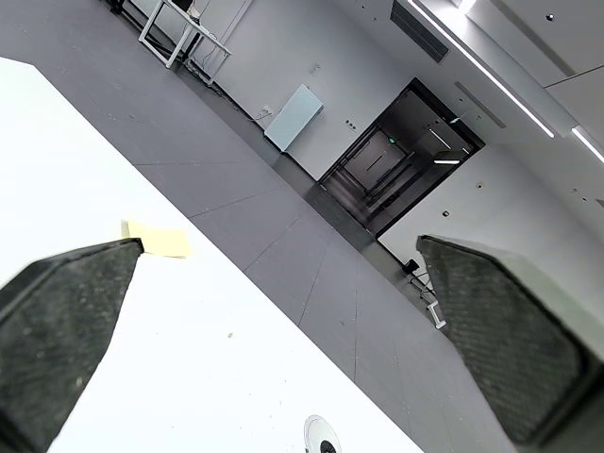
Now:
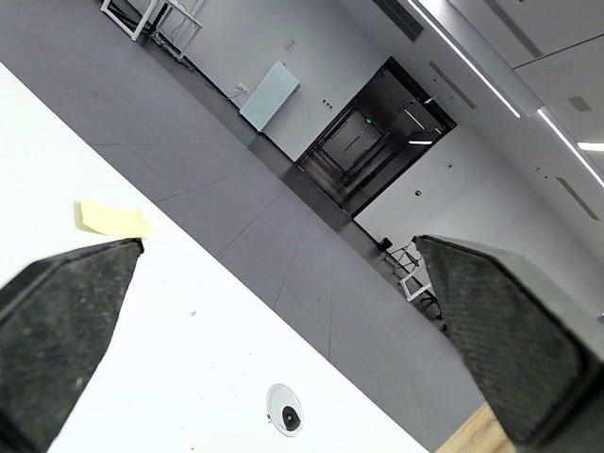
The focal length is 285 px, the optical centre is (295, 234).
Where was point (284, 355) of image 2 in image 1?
[319, 383]
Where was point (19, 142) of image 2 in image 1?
[71, 163]
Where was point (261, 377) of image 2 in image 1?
[298, 407]
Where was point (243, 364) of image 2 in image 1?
[279, 392]
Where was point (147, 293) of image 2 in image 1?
[187, 312]
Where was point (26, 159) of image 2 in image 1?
[78, 179]
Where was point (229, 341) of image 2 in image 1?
[265, 365]
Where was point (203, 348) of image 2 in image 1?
[240, 373]
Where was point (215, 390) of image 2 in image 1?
[253, 419]
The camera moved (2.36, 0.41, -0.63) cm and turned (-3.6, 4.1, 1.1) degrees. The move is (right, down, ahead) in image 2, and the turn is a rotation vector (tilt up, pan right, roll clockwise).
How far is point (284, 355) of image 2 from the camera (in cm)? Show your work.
In image 1: (319, 383)
Lens distortion: small
Without the rotation = (319, 383) rotated by (3.6, -4.1, -1.1) degrees = (301, 360)
Parallax in x = 301 - 284 = 17 px
Pixels from centre = 301 - 295 = 6 px
Depth = (focal length · move right - pixels from centre · move ahead) / parallax = (285 · 2.36 - 6 · (-0.63)) / 17 = (672.6 - (-3.78)) / 17 = 676.38 / 17 = 39.8 cm
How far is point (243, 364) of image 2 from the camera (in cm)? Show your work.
In image 1: (279, 392)
Lens distortion: small
Without the rotation = (279, 392) rotated by (3.6, -4.1, -1.1) degrees = (262, 371)
Parallax in x = 262 - 243 = 19 px
Pixels from centre = 262 - 295 = -33 px
Depth = (focal length · move right - pixels from centre · move ahead) / parallax = (285 · 2.36 - (-33) · (-0.63)) / 19 = (672.6 - 20.79) / 19 = 651.81 / 19 = 34.3 cm
